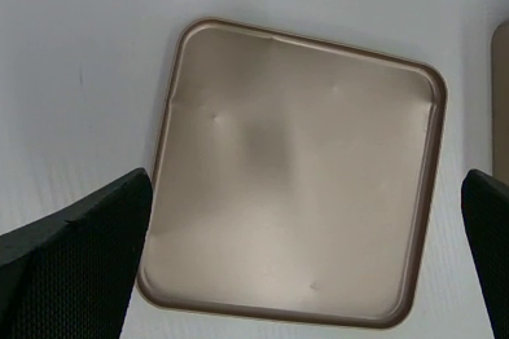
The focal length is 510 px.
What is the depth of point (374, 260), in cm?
35.5
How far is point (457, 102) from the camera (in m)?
0.369
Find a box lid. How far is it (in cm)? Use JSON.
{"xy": [290, 170], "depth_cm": 34.2}
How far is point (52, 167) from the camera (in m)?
0.309
